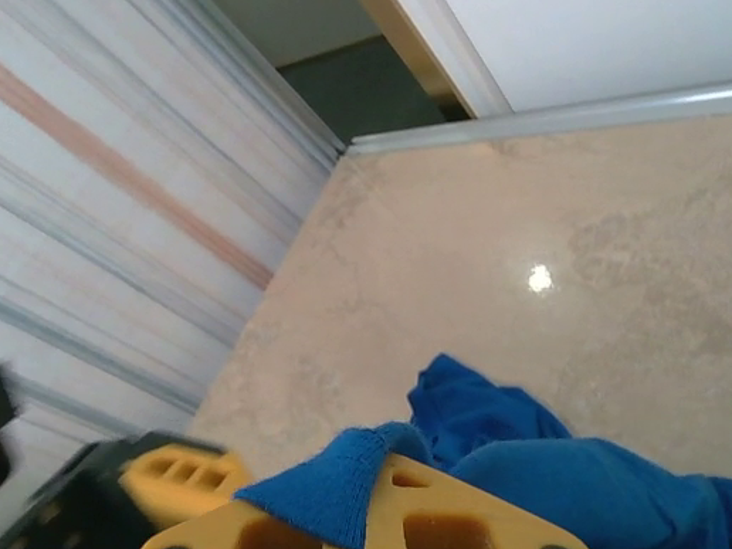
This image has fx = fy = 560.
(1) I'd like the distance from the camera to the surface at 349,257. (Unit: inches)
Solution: Somewhere near 29.6 inches.
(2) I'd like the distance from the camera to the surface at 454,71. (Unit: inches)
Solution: Somewhere near 30.7 inches.
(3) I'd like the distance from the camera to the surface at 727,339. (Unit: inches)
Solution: Somewhere near 16.1 inches.
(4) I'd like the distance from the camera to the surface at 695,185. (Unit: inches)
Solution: Somewhere near 19.5 inches.
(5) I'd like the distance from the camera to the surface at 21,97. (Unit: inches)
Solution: Somewhere near 26.1 inches.
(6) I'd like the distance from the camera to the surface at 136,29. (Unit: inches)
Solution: Somewhere near 29.2 inches.
